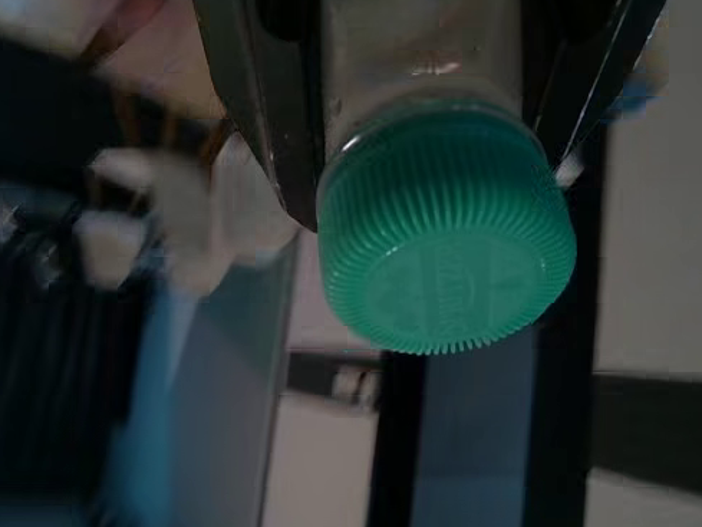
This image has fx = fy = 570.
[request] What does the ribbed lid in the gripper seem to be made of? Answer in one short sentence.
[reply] It seems to be made of plastic.
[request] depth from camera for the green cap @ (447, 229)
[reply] ~6.2 cm.
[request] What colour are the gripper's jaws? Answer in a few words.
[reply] Black or dark grey
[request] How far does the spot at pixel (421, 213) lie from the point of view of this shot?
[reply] ~6.2 cm.
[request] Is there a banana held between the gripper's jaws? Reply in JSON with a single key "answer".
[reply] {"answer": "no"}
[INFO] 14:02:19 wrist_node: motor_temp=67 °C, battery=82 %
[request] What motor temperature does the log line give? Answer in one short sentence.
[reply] The motor temperature is 67 °C.
